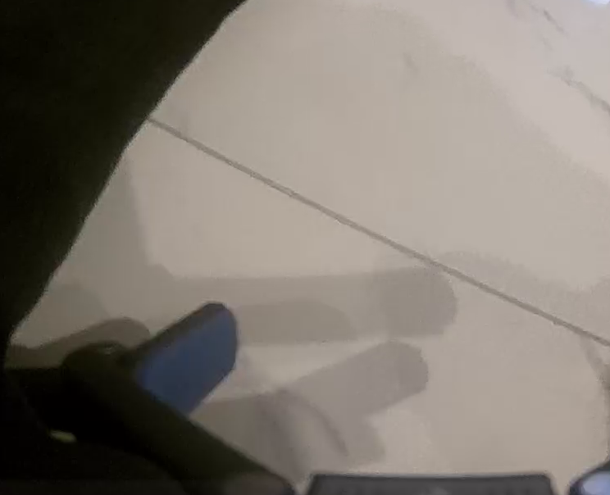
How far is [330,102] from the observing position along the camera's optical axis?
0.255m

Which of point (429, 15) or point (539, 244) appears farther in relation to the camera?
point (429, 15)

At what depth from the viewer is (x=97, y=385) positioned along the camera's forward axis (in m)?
0.093

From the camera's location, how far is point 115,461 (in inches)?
2.75

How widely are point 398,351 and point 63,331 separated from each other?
0.389 ft

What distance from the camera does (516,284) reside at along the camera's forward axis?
0.708 feet

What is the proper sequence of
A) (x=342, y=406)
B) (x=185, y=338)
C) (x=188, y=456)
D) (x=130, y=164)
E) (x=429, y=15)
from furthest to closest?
(x=429, y=15)
(x=130, y=164)
(x=342, y=406)
(x=185, y=338)
(x=188, y=456)

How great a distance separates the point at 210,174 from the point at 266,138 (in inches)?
1.11

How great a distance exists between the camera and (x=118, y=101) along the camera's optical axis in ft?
0.694

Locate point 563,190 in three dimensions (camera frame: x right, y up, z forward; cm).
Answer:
(10.7, 2.2, 23.5)

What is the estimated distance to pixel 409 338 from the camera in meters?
0.207

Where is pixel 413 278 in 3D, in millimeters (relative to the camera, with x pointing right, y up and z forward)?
(39, -11, 218)

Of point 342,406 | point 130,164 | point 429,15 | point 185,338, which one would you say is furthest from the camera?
point 429,15

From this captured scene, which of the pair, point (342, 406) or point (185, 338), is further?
point (342, 406)

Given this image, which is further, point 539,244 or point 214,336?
point 539,244

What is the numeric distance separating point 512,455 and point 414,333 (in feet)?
0.179

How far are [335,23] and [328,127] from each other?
64 millimetres

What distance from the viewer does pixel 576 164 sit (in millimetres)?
241

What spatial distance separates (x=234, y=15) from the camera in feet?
0.913

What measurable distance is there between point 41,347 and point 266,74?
0.149m

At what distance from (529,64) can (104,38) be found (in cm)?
19.4

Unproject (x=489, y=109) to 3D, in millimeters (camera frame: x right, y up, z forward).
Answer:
(81, 61, 255)

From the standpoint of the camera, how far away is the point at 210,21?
0.832 ft
